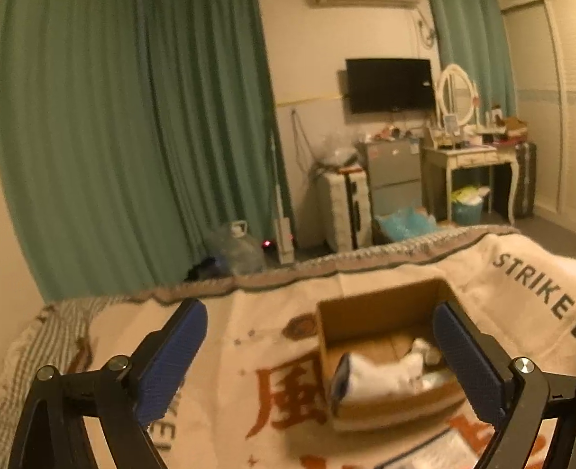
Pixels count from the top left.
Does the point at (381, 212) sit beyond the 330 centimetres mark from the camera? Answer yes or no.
no
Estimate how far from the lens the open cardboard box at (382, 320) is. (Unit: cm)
46.2 centimetres
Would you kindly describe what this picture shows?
A gripper's two dark jaws reach over a bed with a patterned cover and an open cardboard box holding white items, in a bedroom with green curtains, a wall-mounted television and a white dressing table with a mirror.
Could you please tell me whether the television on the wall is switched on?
No, the television screen is dark.
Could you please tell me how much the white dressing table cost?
Sorry, the photo can't show its price.
